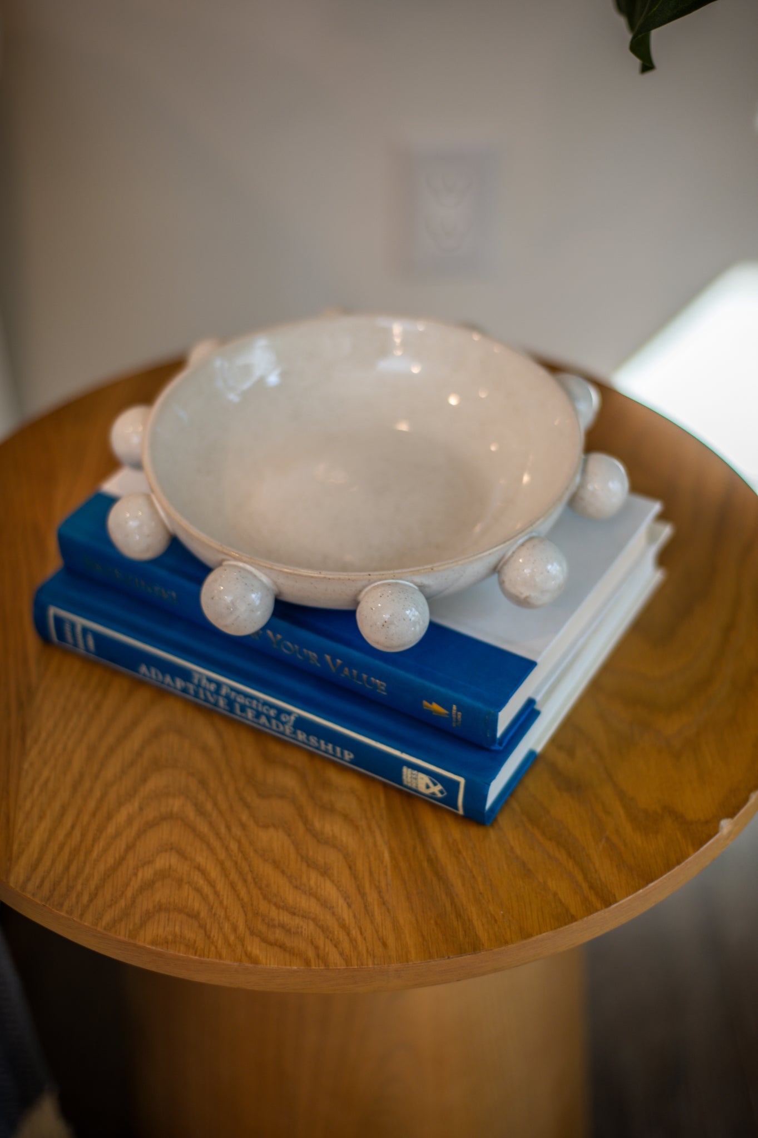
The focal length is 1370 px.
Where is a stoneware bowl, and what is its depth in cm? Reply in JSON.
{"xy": [363, 470], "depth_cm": 79.9}
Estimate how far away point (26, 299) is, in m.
1.211
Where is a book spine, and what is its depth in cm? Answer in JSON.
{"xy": [253, 704], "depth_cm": 73.8}
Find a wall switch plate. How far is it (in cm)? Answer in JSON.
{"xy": [451, 210], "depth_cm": 109.0}
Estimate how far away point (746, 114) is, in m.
1.010
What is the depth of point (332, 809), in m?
0.711
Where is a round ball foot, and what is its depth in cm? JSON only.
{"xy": [237, 599], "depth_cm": 67.2}
